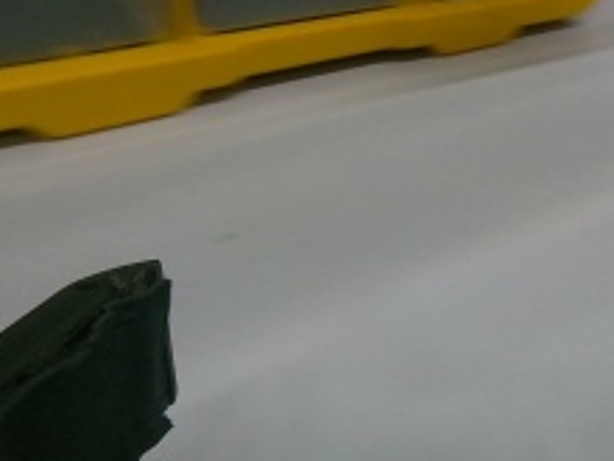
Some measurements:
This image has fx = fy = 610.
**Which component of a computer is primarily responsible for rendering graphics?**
The graphics processing unit (GPU)

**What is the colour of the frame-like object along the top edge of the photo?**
The frame-like object is yellow.

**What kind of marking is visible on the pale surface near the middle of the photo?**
A faint, short streak

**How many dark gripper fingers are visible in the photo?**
One dark gripper finger is visible.

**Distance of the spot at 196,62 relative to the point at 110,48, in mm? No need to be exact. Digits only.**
32

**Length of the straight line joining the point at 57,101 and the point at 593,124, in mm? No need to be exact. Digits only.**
230

